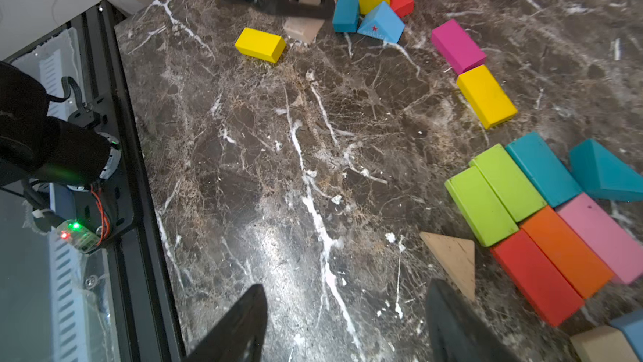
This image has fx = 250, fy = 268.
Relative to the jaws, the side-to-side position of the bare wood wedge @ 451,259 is 80 mm to the right.
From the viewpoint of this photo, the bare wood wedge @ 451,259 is 194 mm away.
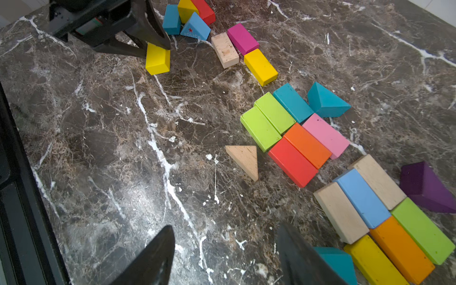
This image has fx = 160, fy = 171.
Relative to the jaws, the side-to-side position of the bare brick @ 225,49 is 6 mm to the left.
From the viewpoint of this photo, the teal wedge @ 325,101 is 221 mm away.
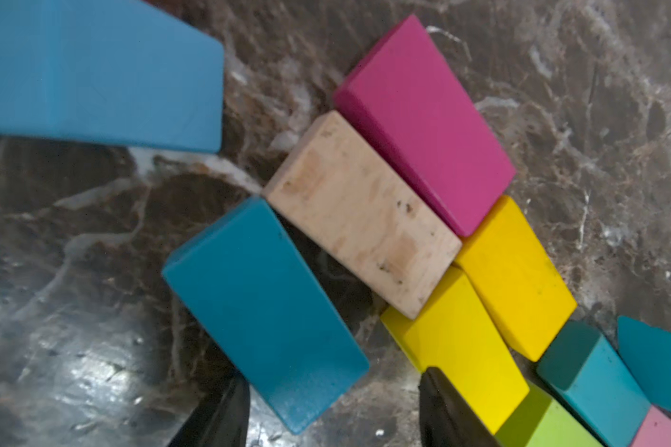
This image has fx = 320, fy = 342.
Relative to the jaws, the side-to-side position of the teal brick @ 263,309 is 17 mm to the left.
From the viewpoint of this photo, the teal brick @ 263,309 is 83 mm away.
